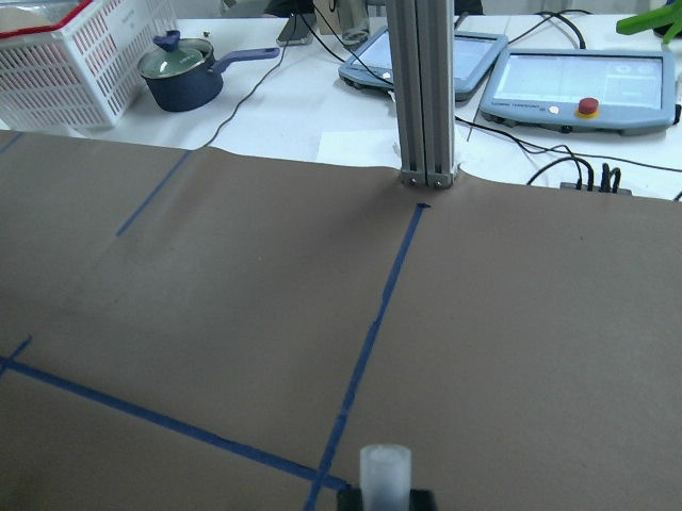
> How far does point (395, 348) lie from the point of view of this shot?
49.3 cm
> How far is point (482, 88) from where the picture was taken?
93.2 cm
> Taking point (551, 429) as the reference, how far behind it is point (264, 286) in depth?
16.2 cm
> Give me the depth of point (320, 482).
41.9 cm
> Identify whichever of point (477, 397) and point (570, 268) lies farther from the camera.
point (570, 268)
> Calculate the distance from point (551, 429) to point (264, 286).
33.2 cm
